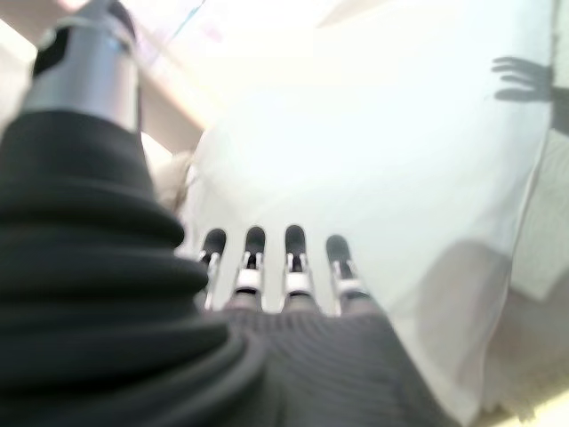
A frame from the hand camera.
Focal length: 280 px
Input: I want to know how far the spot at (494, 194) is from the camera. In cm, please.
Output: approximately 33.5 cm
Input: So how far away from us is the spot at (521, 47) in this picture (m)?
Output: approximately 0.379 m
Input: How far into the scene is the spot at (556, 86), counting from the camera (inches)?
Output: approximately 13.8 in
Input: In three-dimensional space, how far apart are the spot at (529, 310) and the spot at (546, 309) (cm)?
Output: approximately 1.6 cm
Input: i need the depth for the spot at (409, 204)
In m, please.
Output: approximately 0.382 m
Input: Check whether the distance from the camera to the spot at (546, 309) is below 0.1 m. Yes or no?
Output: no
